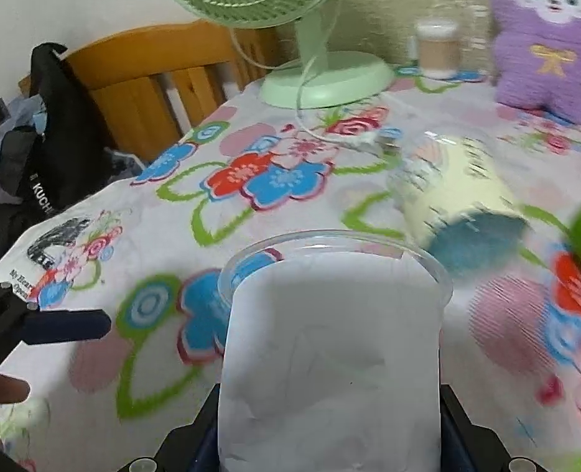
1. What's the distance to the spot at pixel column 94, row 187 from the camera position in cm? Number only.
85.9
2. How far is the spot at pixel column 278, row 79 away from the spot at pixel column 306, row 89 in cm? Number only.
6.3
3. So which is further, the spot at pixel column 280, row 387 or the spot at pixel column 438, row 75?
spot at pixel column 438, row 75
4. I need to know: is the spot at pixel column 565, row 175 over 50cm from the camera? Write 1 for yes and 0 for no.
0
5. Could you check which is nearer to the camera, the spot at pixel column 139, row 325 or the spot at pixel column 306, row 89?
spot at pixel column 139, row 325
